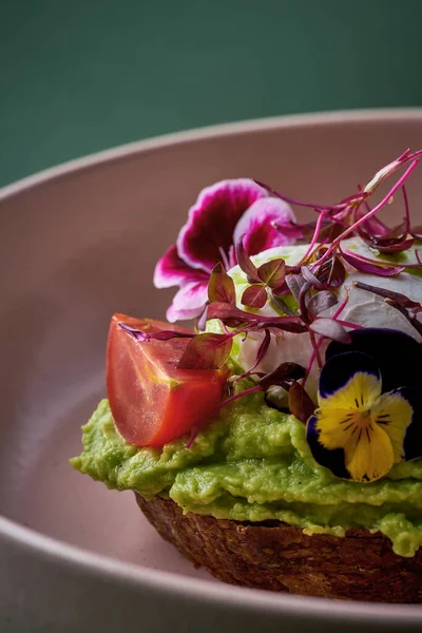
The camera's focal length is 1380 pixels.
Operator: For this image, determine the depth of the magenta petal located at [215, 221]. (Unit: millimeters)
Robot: 368 mm.
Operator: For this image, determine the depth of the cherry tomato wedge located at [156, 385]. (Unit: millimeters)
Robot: 289 mm.
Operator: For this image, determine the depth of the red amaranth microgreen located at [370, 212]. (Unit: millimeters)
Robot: 307 mm.
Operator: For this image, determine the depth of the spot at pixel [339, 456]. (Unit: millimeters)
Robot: 263 mm.
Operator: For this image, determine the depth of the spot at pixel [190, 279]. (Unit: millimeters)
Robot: 360 mm.
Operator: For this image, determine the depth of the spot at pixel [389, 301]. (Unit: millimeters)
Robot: 279 mm.
